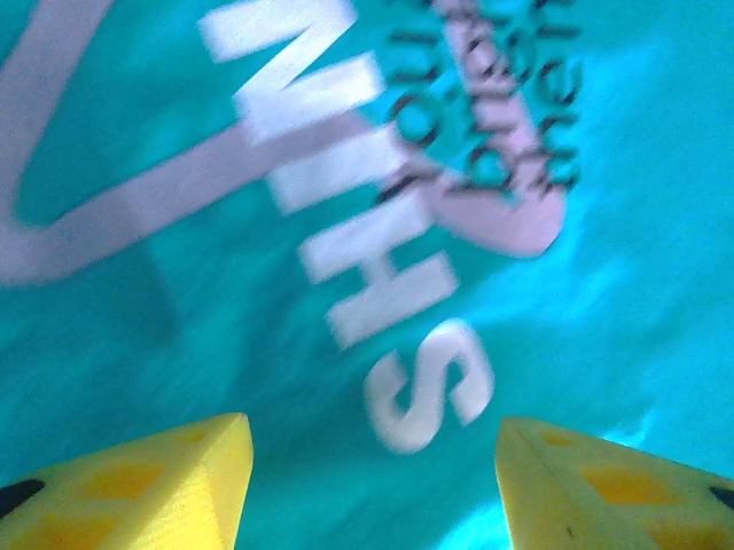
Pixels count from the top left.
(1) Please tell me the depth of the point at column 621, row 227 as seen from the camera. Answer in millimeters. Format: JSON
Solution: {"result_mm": 126}
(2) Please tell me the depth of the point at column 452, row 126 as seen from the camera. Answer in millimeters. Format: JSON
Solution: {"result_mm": 110}
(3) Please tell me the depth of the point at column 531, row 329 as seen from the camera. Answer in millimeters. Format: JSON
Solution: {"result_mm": 120}
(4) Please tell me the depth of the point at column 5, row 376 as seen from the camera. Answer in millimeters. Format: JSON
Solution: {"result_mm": 85}
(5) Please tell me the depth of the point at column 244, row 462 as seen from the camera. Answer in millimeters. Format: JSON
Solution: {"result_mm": 90}
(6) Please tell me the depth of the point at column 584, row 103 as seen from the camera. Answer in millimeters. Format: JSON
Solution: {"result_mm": 121}
